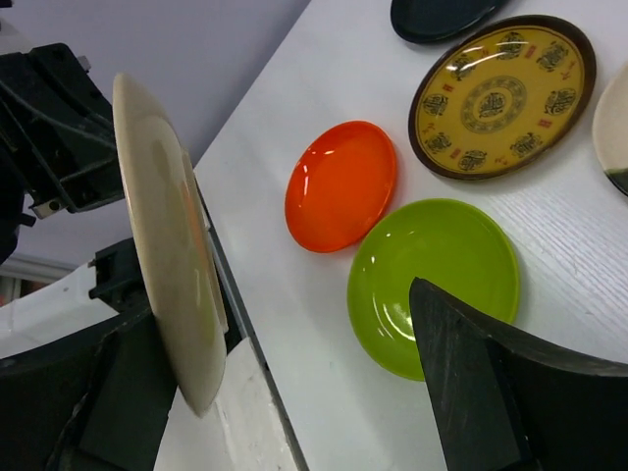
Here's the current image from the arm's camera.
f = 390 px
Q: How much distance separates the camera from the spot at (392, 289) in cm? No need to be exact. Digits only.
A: 35
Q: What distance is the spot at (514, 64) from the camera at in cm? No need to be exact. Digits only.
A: 33
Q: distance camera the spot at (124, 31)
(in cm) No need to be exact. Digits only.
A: 55
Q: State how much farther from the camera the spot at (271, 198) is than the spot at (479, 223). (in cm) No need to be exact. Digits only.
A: 21
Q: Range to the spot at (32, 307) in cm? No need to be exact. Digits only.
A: 43
